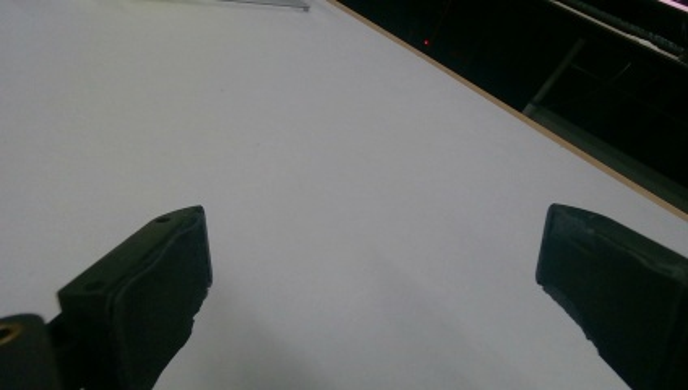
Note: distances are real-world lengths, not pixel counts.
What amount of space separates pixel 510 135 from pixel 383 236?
23.8cm

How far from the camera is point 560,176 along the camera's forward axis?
32.1 cm

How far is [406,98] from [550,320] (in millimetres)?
225

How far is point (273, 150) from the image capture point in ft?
0.681

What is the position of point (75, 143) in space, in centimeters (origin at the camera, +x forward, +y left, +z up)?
(16.2, 12.4, 2.4)

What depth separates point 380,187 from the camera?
0.215 m

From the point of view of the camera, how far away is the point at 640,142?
4.657 ft

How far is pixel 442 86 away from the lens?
392mm

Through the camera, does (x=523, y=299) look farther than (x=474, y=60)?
No

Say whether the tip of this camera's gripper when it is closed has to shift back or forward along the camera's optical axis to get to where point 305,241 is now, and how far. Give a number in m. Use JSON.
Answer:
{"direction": "forward", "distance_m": 0.052}

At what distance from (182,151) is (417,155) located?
159 millimetres

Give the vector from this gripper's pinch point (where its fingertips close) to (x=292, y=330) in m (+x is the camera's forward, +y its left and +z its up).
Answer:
(0.018, 0.027, -0.044)

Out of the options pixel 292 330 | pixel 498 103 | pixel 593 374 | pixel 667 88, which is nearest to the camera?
pixel 292 330

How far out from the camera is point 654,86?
134.8cm

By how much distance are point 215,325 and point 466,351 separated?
0.336ft

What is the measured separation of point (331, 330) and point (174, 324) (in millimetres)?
74

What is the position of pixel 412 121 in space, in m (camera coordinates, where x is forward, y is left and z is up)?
(0.300, -0.059, 0.063)

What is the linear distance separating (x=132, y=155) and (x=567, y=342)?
230 mm

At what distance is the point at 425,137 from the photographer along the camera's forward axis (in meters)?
0.286

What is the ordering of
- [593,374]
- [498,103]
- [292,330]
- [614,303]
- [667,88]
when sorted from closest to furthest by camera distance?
1. [614,303]
2. [292,330]
3. [593,374]
4. [498,103]
5. [667,88]

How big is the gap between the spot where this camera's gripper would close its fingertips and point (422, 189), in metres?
0.124

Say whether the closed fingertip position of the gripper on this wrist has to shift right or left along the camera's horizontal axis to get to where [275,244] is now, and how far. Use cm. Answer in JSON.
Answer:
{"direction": "left", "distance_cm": 3.9}

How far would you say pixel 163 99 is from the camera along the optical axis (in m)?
0.209

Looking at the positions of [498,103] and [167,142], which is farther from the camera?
[498,103]

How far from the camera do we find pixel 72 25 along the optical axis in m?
0.238

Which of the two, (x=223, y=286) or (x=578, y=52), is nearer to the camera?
(x=223, y=286)

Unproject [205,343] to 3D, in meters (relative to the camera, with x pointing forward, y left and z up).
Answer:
(0.117, 0.046, -0.049)
